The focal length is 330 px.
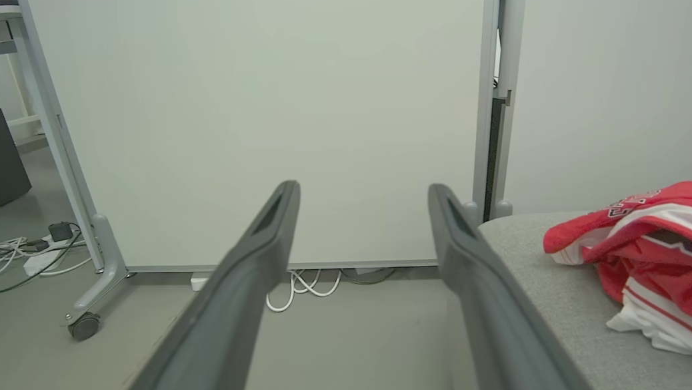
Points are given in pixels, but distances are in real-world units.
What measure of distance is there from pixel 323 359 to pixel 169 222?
52.4cm

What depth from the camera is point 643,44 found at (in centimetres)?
59.0

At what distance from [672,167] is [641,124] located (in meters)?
0.15

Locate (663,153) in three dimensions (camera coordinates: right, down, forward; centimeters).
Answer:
(72.7, -9.3, 68.1)

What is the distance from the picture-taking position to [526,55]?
2.061 ft

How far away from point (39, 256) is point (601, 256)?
1.58 metres

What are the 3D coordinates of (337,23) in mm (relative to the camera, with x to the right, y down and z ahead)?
(-20, -345, 642)

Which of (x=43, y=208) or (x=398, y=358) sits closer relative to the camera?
(x=398, y=358)

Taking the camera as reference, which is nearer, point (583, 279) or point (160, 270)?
point (583, 279)

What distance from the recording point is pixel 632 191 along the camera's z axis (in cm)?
72.7

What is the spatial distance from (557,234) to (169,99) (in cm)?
78.9

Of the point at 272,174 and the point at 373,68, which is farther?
the point at 272,174

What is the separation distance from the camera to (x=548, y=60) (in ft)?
2.06

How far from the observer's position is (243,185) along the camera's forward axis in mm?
817

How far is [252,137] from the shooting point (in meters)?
0.76

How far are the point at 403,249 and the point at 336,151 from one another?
1.029 feet

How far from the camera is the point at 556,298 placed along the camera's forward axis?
1.077ft

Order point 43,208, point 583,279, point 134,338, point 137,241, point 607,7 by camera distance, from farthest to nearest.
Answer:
point 43,208 → point 137,241 → point 134,338 → point 607,7 → point 583,279

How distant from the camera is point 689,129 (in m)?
0.65

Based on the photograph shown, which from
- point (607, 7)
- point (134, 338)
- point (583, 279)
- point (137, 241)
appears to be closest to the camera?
point (583, 279)

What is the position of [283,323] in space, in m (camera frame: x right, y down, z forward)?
(-0.153, 0.310, 0.820)

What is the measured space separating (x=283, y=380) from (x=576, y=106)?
2.752 feet

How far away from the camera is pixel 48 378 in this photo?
731 mm
